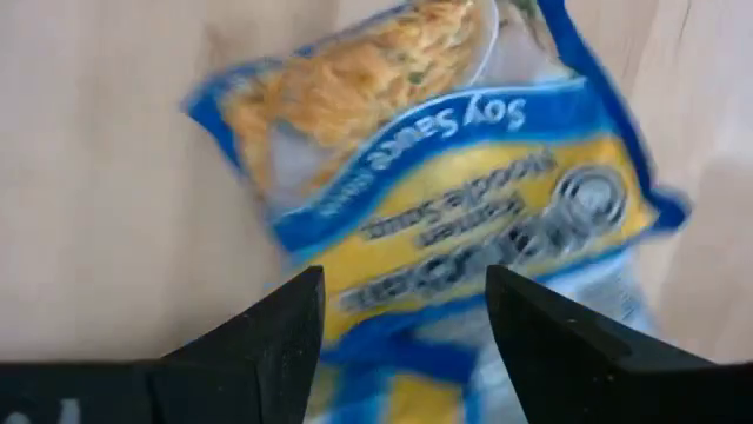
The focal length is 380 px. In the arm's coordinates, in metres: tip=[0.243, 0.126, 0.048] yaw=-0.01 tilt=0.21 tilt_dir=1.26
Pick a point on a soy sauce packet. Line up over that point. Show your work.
Soy sauce packet: pixel (441, 199)
Going straight down, the gripper lands at: (403, 264)
Gap right in the image: about 0.013 m
Gap up in the image: about 0.020 m
Image right, in the arm's axes = (cos(yaw), sin(yaw)) = (cos(-0.01), sin(-0.01)) = (1.000, -0.010)
Image up, in the arm's axes = (-sin(yaw), cos(yaw)) = (0.010, 1.000)
Move = gap right * image right + gap up * image up = 0.013 * (1.000, -0.010) + 0.020 * (0.010, 1.000) = (0.013, 0.020) m
Target = tip + move = (0.243, 0.126) + (0.013, 0.020) = (0.256, 0.146) m
Distance to move = sqrt(0.013^2 + 0.020^2) = 0.024 m
Lined up before the move (within 0.02 m)? 0.024 >= 0.02, so no
